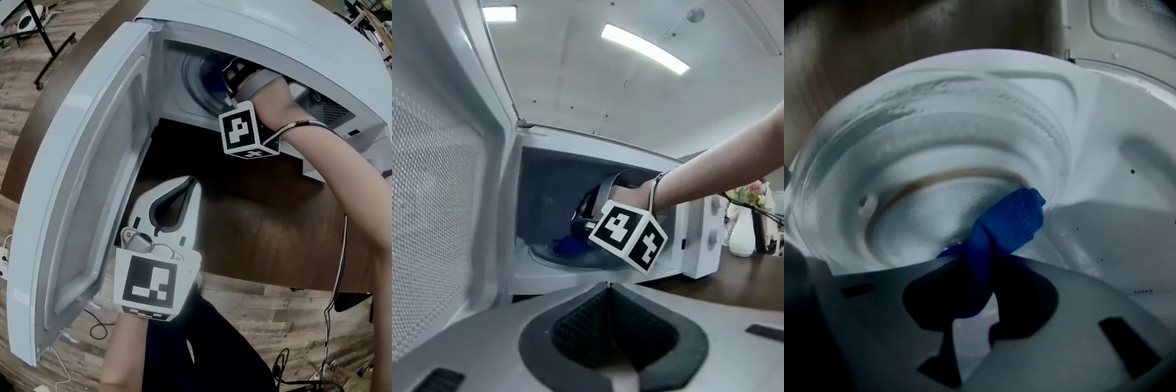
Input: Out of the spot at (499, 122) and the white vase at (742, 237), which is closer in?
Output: the spot at (499, 122)
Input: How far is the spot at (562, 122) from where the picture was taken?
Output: 4884 mm
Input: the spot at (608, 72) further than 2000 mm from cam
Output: yes
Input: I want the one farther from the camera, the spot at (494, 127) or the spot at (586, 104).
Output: the spot at (586, 104)
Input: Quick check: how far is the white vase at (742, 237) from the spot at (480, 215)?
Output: 748 mm
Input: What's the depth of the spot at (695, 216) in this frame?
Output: 267 mm
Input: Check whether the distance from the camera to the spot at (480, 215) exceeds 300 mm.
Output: no
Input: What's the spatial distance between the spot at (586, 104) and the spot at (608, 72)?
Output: 1409 mm
